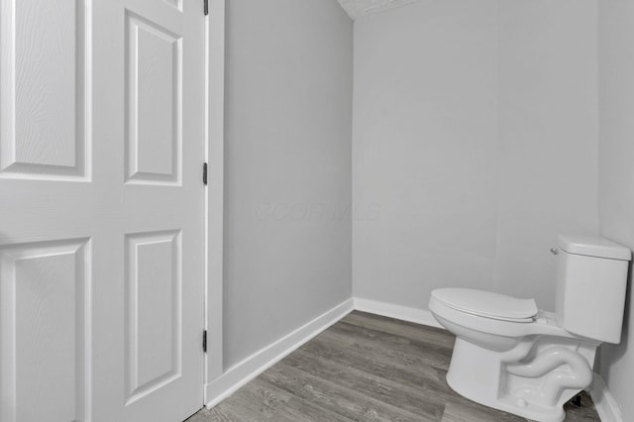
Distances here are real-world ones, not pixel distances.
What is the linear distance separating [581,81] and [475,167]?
71 cm

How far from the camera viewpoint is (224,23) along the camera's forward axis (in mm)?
1390

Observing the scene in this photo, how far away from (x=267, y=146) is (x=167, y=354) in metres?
1.10

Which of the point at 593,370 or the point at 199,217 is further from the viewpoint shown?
the point at 593,370

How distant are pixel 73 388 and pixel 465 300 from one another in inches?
62.3

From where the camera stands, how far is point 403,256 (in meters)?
2.40

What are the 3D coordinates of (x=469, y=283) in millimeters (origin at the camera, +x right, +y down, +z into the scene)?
(1080, 517, 2164)

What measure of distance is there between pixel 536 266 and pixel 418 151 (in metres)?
1.09

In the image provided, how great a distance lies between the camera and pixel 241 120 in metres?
1.53

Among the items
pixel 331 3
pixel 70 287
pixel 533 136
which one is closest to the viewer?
pixel 70 287

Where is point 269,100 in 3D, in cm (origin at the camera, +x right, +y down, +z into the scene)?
(-26, -62, 171)

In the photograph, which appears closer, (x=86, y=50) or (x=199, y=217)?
(x=86, y=50)

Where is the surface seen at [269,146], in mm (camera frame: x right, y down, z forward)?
(-265, -366, 1719)

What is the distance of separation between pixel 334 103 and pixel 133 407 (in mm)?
2139

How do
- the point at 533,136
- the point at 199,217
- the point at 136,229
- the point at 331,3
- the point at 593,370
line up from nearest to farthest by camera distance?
the point at 136,229 < the point at 199,217 < the point at 593,370 < the point at 533,136 < the point at 331,3

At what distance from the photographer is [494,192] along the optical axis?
2068 mm

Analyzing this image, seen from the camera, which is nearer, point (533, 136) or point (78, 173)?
point (78, 173)

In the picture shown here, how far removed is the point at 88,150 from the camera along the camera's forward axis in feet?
3.14

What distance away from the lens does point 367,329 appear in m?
2.21

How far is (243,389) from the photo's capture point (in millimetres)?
1487

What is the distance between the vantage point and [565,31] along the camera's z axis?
179 cm

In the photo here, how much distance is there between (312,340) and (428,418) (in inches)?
34.8

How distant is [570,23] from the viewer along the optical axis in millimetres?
1776
